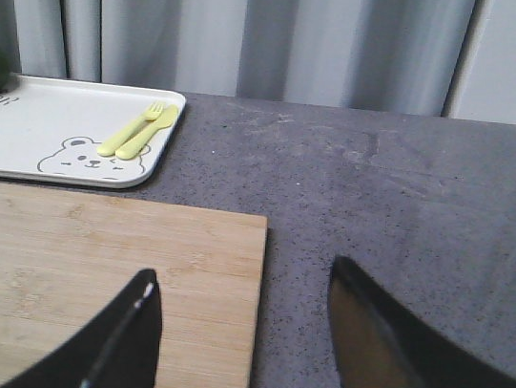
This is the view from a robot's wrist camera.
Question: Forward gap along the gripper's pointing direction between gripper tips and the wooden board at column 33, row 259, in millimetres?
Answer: I'd say 219 mm.

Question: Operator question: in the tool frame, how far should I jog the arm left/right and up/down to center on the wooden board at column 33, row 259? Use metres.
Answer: Move the gripper 0.163 m left and 0.122 m down.

